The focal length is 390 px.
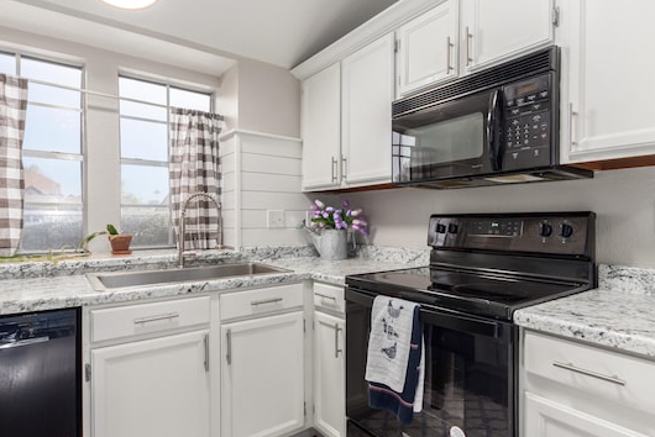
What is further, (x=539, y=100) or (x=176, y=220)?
(x=176, y=220)

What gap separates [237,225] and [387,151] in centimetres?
107

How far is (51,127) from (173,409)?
1.71 meters

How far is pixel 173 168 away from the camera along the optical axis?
8.61 feet

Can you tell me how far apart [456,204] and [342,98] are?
0.93 metres

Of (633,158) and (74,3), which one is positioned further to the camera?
(74,3)

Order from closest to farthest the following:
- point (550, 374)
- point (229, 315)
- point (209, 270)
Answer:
point (550, 374)
point (229, 315)
point (209, 270)

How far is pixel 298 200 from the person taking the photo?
2783 mm

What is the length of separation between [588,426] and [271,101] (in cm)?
240

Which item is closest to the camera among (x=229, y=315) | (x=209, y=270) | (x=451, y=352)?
(x=451, y=352)

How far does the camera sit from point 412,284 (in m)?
1.55

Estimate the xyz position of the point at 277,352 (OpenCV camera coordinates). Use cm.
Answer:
(-25, 67, 198)

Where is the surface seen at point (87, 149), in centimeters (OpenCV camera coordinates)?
(-140, -40, 237)

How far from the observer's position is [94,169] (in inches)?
93.9

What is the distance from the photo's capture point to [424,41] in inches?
72.0

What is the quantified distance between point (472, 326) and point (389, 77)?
1.35 m

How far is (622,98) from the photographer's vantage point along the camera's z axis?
119 cm

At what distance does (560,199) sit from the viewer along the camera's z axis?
5.32 ft

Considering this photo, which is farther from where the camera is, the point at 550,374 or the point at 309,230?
the point at 309,230

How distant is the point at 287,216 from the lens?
2.73m

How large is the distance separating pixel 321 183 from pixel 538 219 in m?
1.34

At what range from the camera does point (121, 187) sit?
250cm

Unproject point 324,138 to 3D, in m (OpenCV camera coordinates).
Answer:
(-0.02, -0.51, 2.53)
